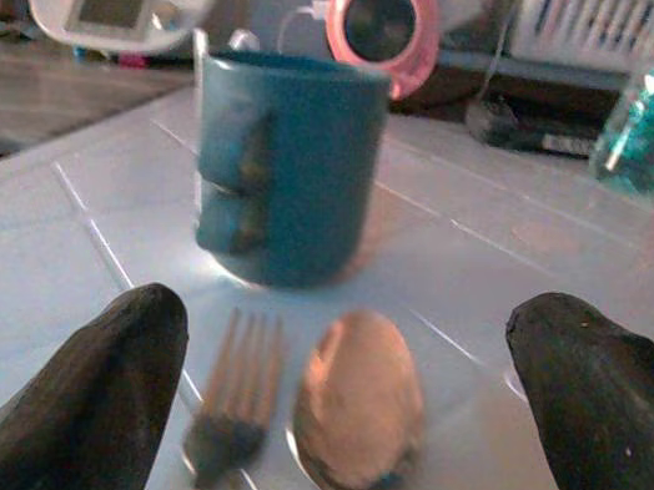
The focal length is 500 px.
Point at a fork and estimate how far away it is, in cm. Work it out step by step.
Position in the image: (227, 432)
Edges: (185, 440), (246, 463)
Size in the image = √((246 − 185)² + (463 − 440)²) = 65 px
Real size ≈ 1.8 cm
Depth = focal length × real size / size in the image = 500 × 1.8 / 65 = 13.8 cm
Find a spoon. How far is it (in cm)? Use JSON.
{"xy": [357, 419], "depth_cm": 13.5}
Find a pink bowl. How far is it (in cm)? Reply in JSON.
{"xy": [411, 67], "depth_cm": 57.6}
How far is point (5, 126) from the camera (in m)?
0.40
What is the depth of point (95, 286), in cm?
20.6
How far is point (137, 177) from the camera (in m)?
0.32
